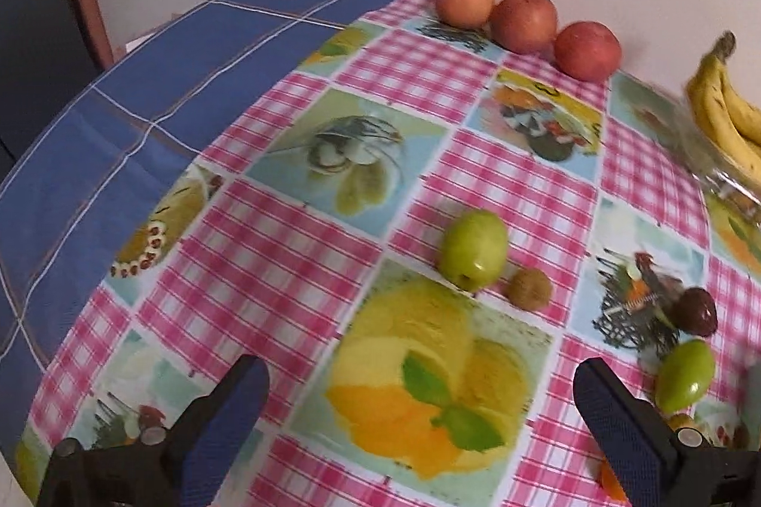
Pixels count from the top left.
Operator: Hit the small brown fruit at column 530, row 288 sideways toward the nearest side edge of the frame. Which way is that, right or left?
Robot: right
Operator: If the camera swivels sideways, in which direction, right or left, does the small brown fruit at column 530, row 288 get centred before it is lost?
Robot: right
Operator: From the camera's view, is the claim 'the dark round fruit at column 696, row 311 is not left of the green fruit at column 473, row 249' mistaken?
Robot: no
Operator: Suppose the planner flips the frame vertically. Which side, left or right, holds the dark round fruit at column 696, row 311?
Robot: right
